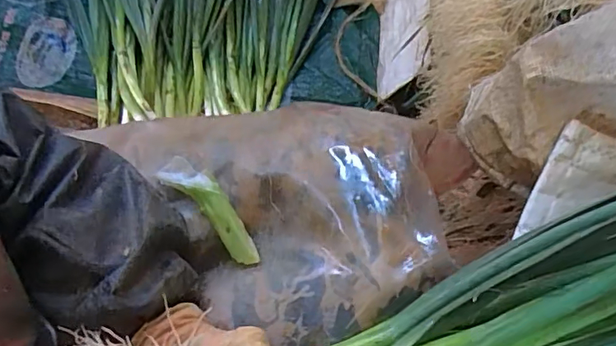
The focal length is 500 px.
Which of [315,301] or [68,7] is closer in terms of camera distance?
[315,301]

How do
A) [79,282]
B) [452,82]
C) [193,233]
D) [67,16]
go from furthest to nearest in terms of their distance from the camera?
[67,16] → [452,82] → [193,233] → [79,282]

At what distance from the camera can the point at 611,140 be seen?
0.395 meters

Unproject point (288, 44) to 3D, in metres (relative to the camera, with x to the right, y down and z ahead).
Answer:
(-0.034, -0.228, 0.893)

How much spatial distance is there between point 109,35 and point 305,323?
705 millimetres

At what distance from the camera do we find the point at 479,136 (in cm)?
45.1

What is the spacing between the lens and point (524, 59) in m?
0.392

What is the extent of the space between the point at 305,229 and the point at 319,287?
46 mm

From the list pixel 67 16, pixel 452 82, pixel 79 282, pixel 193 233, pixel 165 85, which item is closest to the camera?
pixel 79 282

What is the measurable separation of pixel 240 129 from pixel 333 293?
16.8 cm

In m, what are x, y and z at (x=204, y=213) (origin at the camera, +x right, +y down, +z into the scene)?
(-0.083, 0.033, 0.406)

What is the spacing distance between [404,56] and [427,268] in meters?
0.557

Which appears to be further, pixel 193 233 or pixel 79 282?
pixel 193 233

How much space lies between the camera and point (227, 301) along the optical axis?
1.232ft

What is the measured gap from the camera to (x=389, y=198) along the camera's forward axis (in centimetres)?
37.4

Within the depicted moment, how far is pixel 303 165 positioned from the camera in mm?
391

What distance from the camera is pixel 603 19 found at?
335 millimetres

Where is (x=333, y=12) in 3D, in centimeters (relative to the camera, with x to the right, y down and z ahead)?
(4.5, -28.8, 90.8)

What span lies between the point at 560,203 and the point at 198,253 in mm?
291

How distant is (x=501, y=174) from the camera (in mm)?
457

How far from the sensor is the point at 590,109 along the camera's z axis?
0.394 metres

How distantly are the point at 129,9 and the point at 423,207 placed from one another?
670 mm
